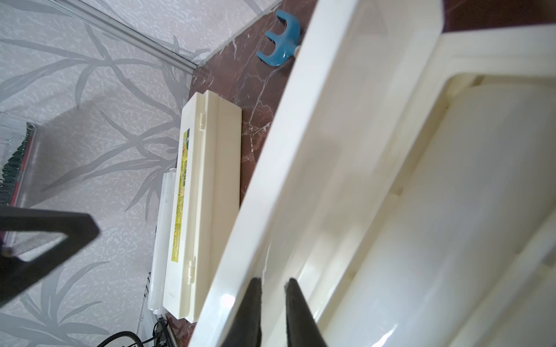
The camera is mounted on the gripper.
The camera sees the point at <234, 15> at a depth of 46.5cm.
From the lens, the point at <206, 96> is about 34.4cm away.
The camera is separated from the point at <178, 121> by 73.0cm.
